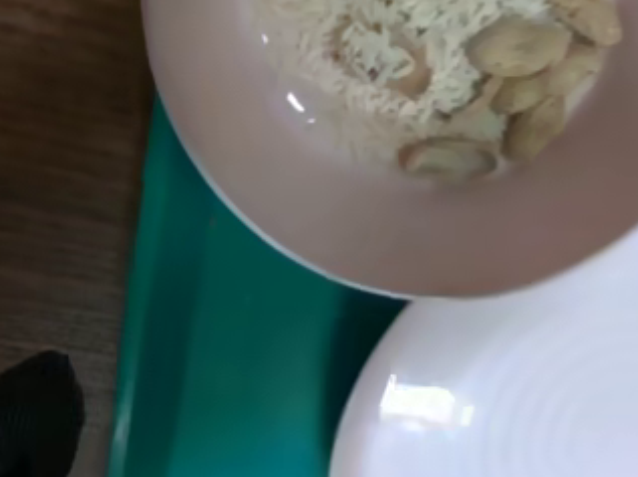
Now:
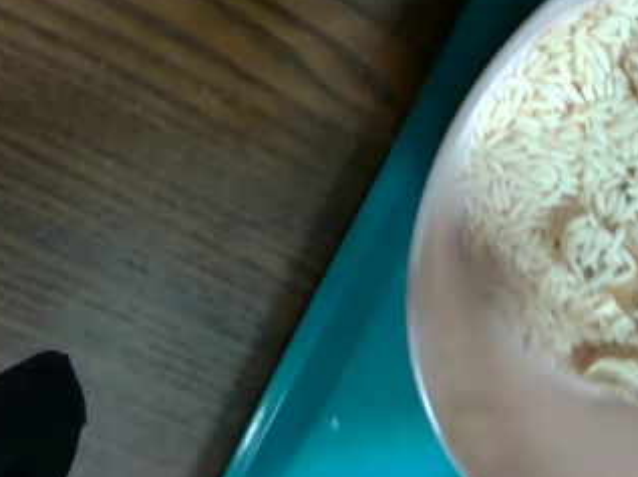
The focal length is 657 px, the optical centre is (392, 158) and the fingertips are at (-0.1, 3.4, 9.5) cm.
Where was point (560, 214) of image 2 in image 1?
[338, 32]
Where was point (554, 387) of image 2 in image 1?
[395, 190]
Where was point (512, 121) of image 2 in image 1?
out of view
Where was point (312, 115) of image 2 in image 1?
[113, 6]
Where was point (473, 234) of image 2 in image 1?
[278, 72]
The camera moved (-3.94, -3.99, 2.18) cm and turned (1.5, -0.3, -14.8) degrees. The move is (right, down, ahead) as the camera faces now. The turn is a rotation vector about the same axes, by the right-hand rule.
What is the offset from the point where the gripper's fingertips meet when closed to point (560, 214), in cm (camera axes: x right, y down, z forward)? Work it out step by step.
Match in image 1: (338, 32)
Lens distortion: small
With the camera's turn undone = (338, 32) rotated by (-1.5, 0.3, 14.8) degrees = (373, 40)
Shift in x = 373 - 560 = -187 px
Pixels from centre = 373 - 392 = -19 px
Depth = (focal length × move right - pixels from centre × move ahead) / shift = (657 × (-3.94) - (-19) × 2.18) / (-187) = (-2588.58 - (-41.42)) / (-187) = -2547.16 / (-187) = 13.6 cm
Right of the camera = (x - centre x) × depth / focal length = (560 - 392) × 13.6 / 657 = 3.5 cm
Down from the camera = (y - centre y) × depth / focal length = (214 - 158) × 13.6 / 657 = 1.2 cm
From the fingertips = (right, down, depth) - fingertips = (3.5, 1.2, 13.6) - (-0.1, 3.4, 9.5) = (3.6, -2.2, 4.1) cm
Between the fingers? no
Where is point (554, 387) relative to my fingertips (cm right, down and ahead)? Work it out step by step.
Match in image 1: (395, 190)
Lens distortion: small
With the camera's turn undone = (395, 190) rotated by (-1.5, 0.3, 14.8) degrees = (388, 207)
Shift in y = 207 - 387 = -180 px
Pixels from centre = 207 - 158 = 49 px
Depth = (focal length × move down - pixels from centre × move ahead) / shift = (657 × (-3.99) - 49 × 2.18) / (-180) = (-2621.43 - 106.82) / (-180) = -2728.25 / (-180) = 15.2 cm
Right of the camera = (x - centre x) × depth / focal length = (554 - 392) × 15.2 / 657 = 3.7 cm
Down from the camera = (y - centre y) × depth / focal length = (387 - 158) × 15.2 / 657 = 5.3 cm
From the fingertips = (right, down, depth) - fingertips = (3.7, 5.3, 15.2) - (-0.1, 3.4, 9.5) = (3.8, 1.9, 5.7) cm
Between the fingers? no
